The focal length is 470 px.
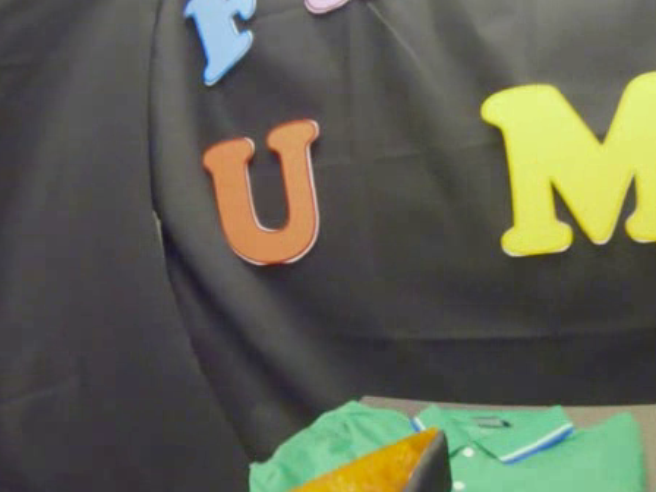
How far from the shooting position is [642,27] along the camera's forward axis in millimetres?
533

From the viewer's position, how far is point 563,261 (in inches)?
26.79

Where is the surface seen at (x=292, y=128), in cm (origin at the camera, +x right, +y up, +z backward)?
(-9.0, 26.2, -94.0)

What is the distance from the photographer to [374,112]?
833 millimetres

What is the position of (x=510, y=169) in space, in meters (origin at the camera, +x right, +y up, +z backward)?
(0.283, 0.142, -0.698)

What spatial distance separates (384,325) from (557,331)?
33.2 centimetres

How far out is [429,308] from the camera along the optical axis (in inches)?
32.94

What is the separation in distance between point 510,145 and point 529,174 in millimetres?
63

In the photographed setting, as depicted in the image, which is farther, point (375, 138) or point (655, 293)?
point (375, 138)

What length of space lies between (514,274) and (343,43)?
599mm

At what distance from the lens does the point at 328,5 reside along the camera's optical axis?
0.851 m

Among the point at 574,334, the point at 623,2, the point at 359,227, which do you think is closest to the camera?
the point at 623,2

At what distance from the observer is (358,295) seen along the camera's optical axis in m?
0.920

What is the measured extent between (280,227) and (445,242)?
14.70 inches

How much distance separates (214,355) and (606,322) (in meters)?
0.931

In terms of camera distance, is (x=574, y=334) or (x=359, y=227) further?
(x=359, y=227)

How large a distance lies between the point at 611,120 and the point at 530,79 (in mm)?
151

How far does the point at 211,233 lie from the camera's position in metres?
1.113

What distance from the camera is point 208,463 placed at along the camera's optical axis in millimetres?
1086

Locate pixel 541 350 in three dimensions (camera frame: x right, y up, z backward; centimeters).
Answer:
(35.5, -21.0, -73.1)

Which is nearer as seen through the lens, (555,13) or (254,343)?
(555,13)

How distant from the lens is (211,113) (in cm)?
107.9

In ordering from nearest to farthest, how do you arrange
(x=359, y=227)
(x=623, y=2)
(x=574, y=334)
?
1. (x=623, y=2)
2. (x=574, y=334)
3. (x=359, y=227)
